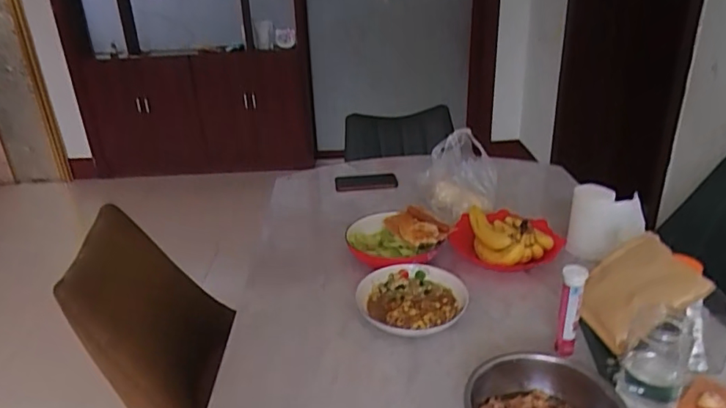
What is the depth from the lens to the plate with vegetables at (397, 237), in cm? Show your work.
Edge pixels: (345, 241), (450, 229)
True size across the line of sight ~ 21.4 cm
Size in pixels = sqrt((450 - 345)**2 + (241 - 229)**2) = 106 px
Focal length ~ 530 px
Distance = focal length * true size / size in pixels = 530 * 21.4 / 106 = 107.0 cm
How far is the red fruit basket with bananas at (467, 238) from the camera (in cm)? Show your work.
Edge pixels: (454, 226), (559, 252)
True size across the line of sight ~ 21.8 cm
Size in pixels = sqrt((559 - 454)**2 + (252 - 226)**2) = 108 px
Distance = focal length * true size / size in pixels = 530 * 21.8 / 108 = 107.0 cm
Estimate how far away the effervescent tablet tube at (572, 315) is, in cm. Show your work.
Edge pixels: (576, 264), (566, 356)
True size across the line of sight ~ 13.7 cm
Size in pixels = sqrt((576 - 566)**2 + (356 - 264)**2) = 93 px
Distance = focal length * true size / size in pixels = 530 * 13.7 / 93 = 78.1 cm
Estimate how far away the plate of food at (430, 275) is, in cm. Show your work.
Edge pixels: (355, 300), (469, 300)
True size across the line of sight ~ 19.7 cm
Size in pixels = 469 - 355 = 114 px
Distance = focal length * true size / size in pixels = 530 * 19.7 / 114 = 91.6 cm
